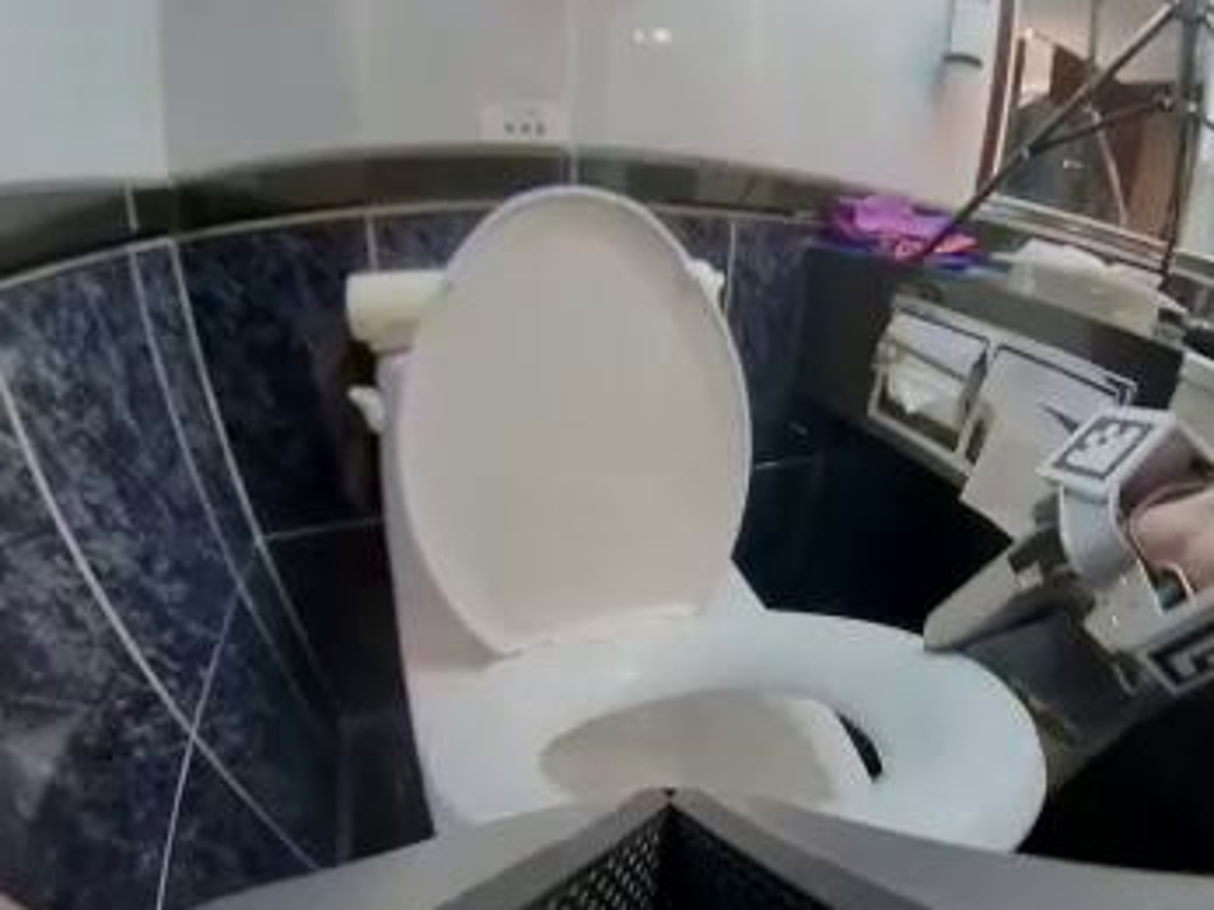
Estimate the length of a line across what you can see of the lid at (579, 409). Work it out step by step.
Actual size ≈ 34.0 cm
Opposite edges: (396, 448), (738, 376)
Size in pixels = √((738 - 396)² + (448 - 376)²) = 349 px
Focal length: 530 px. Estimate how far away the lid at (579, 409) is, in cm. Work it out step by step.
Depth = focal length · actual size / size in pixels = 530 · 34.0 / 349 = 51.6 cm
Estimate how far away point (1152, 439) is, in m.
0.220
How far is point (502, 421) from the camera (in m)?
0.470
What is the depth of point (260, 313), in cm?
50.5
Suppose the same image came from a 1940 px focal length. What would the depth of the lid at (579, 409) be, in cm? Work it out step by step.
Depth = focal length · actual size / size in pixels = 1940 · 34.0 / 349 = 189.0 cm
